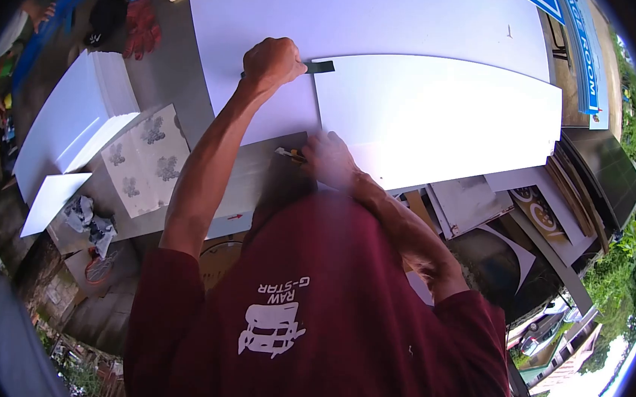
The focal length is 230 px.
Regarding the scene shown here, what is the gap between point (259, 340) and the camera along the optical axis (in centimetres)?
17.6

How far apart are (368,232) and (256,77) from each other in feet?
0.884

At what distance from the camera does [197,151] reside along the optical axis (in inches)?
10.99

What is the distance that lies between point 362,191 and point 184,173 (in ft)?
0.978

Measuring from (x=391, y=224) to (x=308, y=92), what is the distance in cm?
31.3

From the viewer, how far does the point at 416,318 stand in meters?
0.211

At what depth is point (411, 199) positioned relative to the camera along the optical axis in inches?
52.73

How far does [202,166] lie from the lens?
27.3 cm

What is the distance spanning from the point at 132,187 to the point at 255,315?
0.600 metres

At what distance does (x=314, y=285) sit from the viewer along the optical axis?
0.220 metres

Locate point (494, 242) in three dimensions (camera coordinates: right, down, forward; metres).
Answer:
(1.040, 0.237, 1.049)

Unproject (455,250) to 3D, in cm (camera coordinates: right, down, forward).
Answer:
(76.9, 27.5, 110.0)

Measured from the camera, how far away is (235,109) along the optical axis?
0.280 m

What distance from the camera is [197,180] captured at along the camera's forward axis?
27.2 cm

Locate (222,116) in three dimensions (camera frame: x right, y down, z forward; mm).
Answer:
(-130, -115, 284)

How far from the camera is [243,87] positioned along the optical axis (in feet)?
0.937
